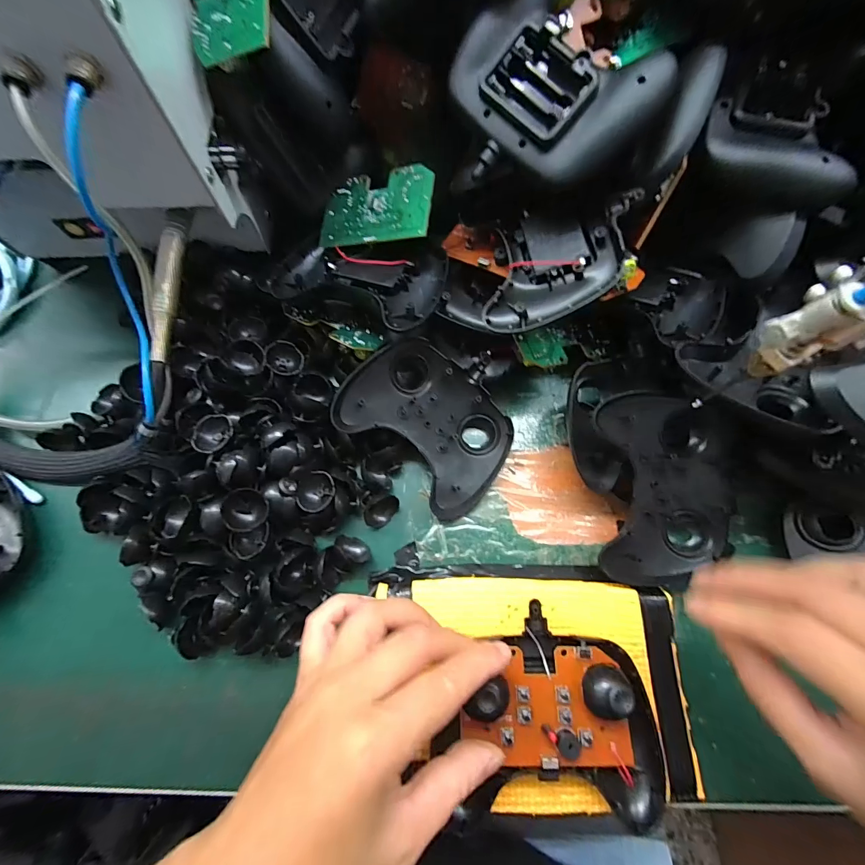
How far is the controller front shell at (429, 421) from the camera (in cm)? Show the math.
Endpoints: (361, 364), (493, 482)
True span ≈ 13.1 cm
Span in the image = √((493 − 361)² + (482 − 364)²) = 177 px
Focal length ≈ 390 px
Depth = focal length × true span / span in the image = 390 × 13.1 / 177 = 28.9 cm
